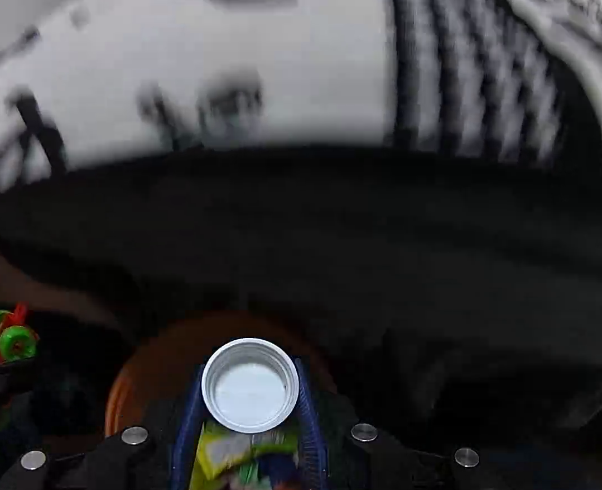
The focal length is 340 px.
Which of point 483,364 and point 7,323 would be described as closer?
point 7,323

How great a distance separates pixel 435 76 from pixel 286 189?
76 millimetres

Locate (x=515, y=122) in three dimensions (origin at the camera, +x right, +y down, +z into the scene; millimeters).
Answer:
(85, -50, 109)

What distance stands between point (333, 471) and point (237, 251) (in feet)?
0.465

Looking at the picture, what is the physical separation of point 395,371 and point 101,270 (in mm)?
310

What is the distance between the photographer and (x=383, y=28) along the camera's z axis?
0.407ft

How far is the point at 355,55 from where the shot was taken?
0.122m

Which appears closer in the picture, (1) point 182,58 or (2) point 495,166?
(2) point 495,166

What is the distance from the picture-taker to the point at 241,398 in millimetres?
106

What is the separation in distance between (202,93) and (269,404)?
124 mm

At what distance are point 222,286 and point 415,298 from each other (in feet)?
0.442

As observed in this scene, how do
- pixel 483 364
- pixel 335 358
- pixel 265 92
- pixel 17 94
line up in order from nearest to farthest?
pixel 265 92
pixel 17 94
pixel 483 364
pixel 335 358

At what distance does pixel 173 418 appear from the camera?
7.9 centimetres

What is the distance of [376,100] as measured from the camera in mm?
119

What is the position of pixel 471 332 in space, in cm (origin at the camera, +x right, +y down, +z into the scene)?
(11.0, 5.1, 19.4)

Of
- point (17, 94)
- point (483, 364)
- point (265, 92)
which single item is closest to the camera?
point (265, 92)

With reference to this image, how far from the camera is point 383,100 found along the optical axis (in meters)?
0.119

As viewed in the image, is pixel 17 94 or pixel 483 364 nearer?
pixel 17 94

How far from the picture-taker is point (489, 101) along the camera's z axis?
11.1 cm

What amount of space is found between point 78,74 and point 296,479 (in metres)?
0.486

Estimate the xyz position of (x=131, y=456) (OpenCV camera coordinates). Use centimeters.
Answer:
(-3.7, 4.7, 6.0)

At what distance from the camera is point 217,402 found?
10.3 centimetres

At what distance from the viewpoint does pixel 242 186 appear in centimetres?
13.7
